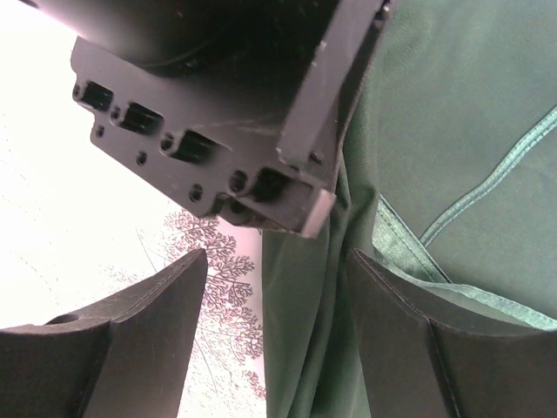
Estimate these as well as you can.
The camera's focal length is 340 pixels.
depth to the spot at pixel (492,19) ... 15.9 cm
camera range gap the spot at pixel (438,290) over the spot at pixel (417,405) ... 10.3 cm
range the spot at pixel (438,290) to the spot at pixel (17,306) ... 20.9 cm
